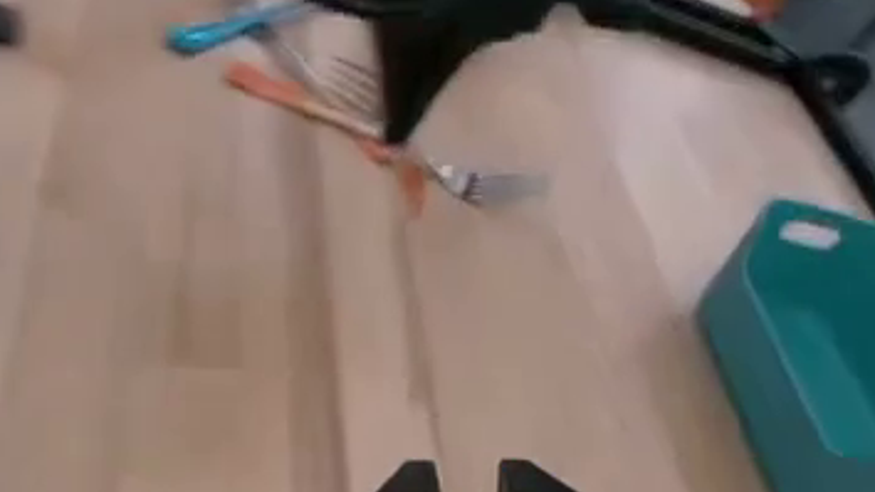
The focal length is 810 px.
What's the left/right, up/down, in/out move that gets the jaws onto the light blue handle (m)?

0.128 metres to the left, 0.063 metres up, 0.415 metres forward

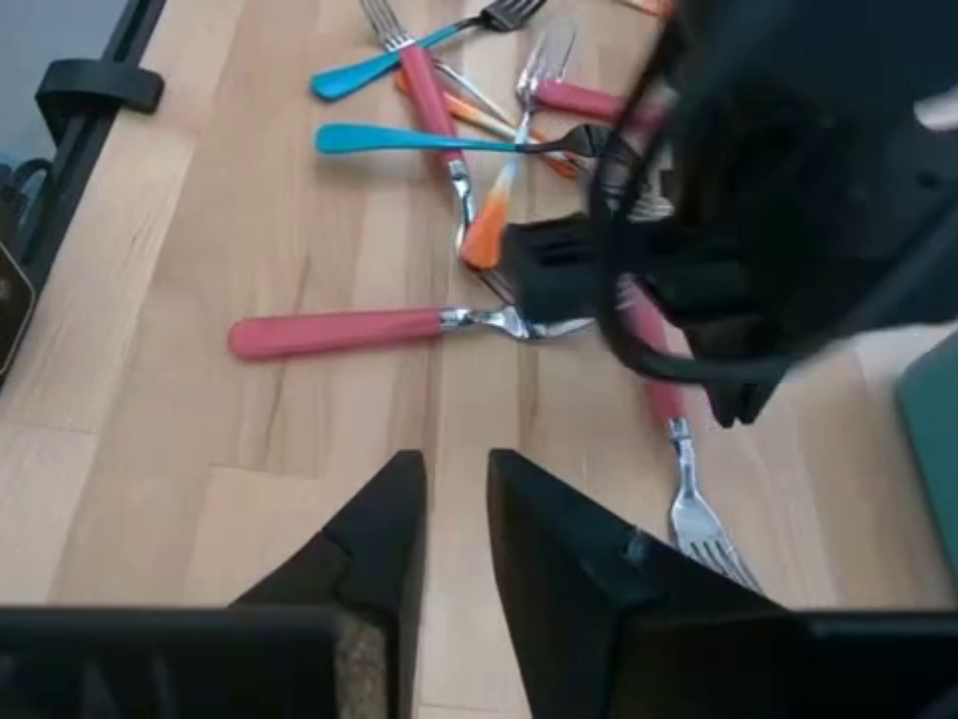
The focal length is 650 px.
What's the left/right, up/down, in/out move that gets the jaws onto the teal handle located at (x=336, y=82) (m)?

0.043 metres to the left, 0.074 metres up, 0.302 metres forward

